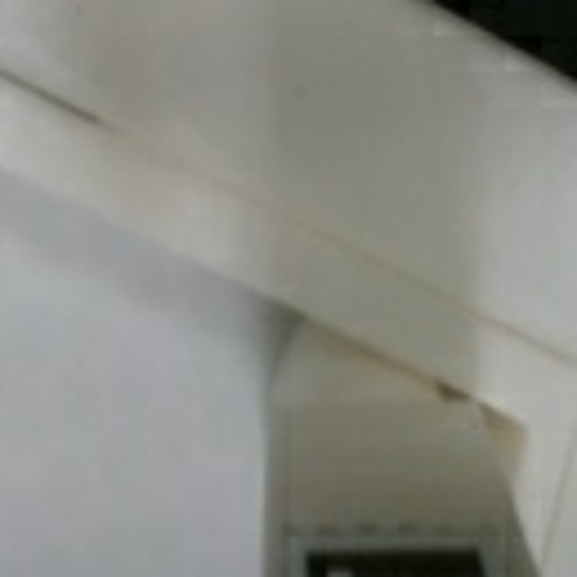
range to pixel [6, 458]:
13.2 cm
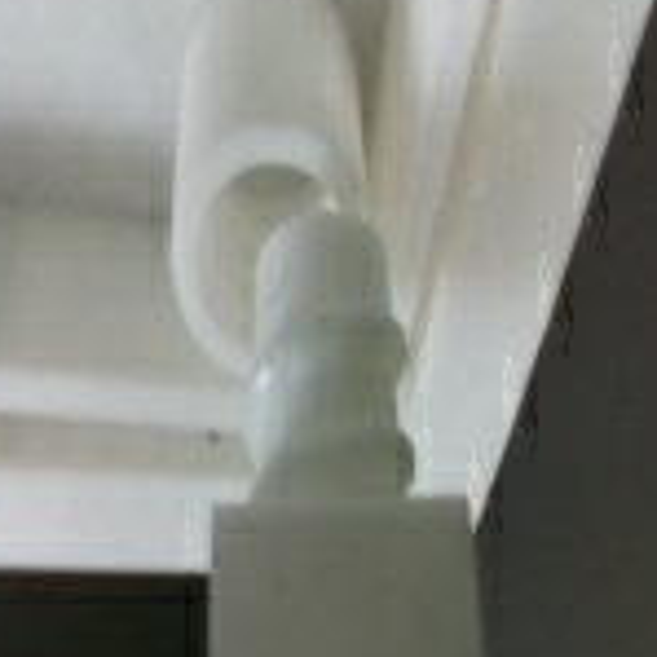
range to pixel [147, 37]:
12.7 cm
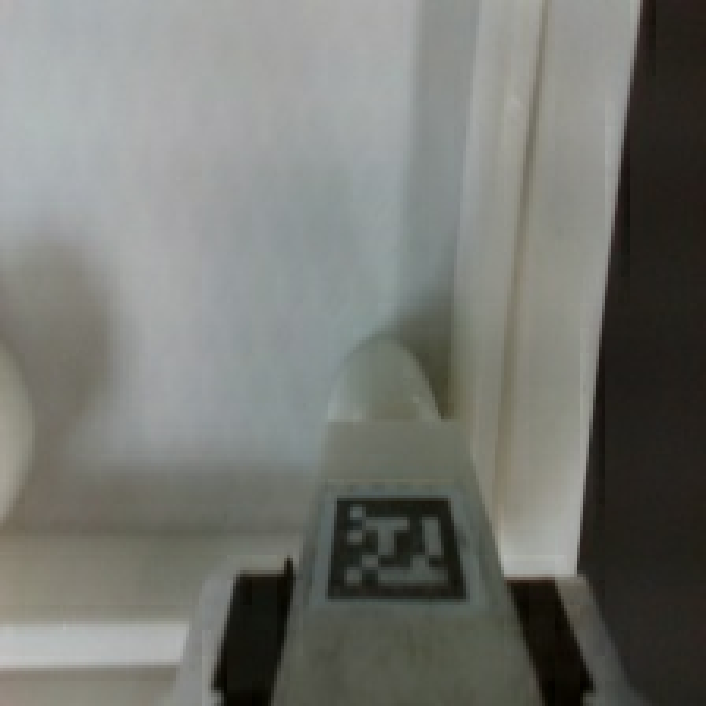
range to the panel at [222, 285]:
13.9 cm
